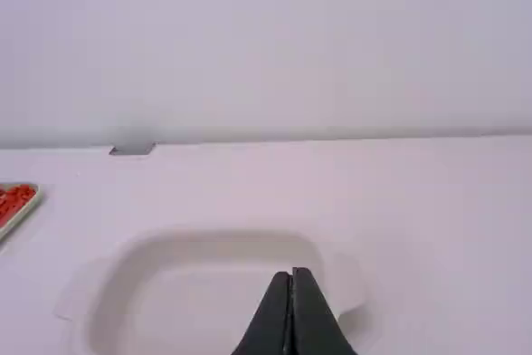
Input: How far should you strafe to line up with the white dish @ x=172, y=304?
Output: left by 10.6 cm
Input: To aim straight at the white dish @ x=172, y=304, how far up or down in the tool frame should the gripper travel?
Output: down by 18.0 cm
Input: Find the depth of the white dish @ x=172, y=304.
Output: approx. 31.3 cm
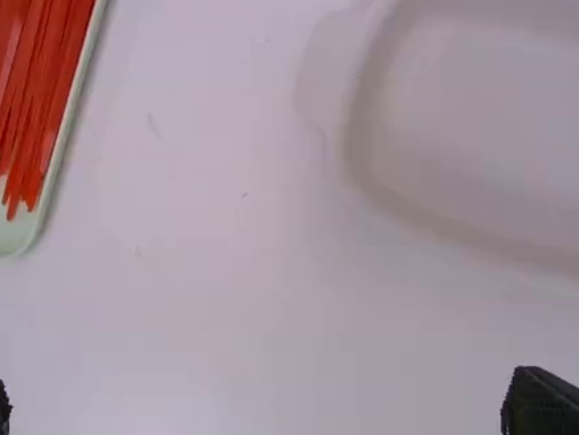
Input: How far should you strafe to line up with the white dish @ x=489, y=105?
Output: right by 13.0 cm
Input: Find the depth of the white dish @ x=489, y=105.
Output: approx. 29.0 cm
